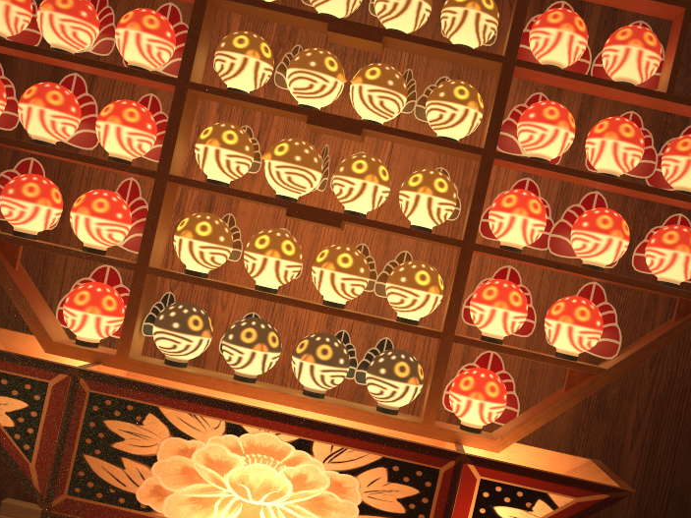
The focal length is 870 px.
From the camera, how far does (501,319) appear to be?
6.55 feet

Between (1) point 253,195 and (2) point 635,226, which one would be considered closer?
(1) point 253,195

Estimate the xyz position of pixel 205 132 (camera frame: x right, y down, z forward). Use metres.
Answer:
(-0.32, -0.29, 2.08)

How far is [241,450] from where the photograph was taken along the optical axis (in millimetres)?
1910

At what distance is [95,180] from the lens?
2.72m

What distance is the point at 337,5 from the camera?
2071 mm

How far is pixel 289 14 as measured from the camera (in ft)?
6.77

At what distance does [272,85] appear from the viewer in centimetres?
269

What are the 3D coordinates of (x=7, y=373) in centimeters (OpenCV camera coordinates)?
(-73, 25, 195)

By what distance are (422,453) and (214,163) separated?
0.82 metres

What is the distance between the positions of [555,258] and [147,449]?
1.35 m

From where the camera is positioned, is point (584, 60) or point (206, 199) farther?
point (206, 199)

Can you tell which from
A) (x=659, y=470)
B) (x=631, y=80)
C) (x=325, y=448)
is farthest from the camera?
(x=659, y=470)

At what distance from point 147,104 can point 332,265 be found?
63 cm

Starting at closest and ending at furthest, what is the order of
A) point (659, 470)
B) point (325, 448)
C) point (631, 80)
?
point (325, 448) < point (631, 80) < point (659, 470)

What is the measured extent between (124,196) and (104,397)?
0.53 meters

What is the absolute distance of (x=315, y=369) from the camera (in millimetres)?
2020

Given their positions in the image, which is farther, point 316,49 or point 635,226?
point 635,226

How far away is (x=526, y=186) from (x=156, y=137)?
0.92 m

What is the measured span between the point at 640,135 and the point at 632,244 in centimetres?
67

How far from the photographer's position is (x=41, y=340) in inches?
81.7

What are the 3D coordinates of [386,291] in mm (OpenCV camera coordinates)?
(98, 77, 2062)

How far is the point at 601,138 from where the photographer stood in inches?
79.1
